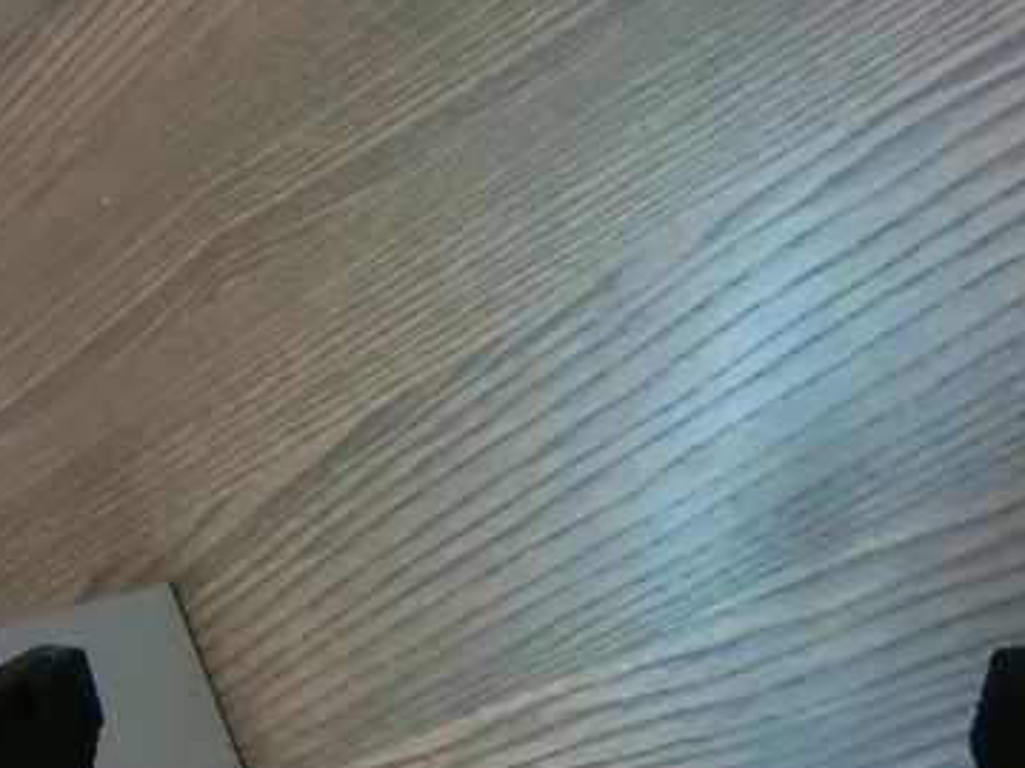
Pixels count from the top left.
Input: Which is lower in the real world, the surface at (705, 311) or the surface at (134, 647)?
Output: The surface at (705, 311)
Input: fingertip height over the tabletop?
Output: 8.9 inches
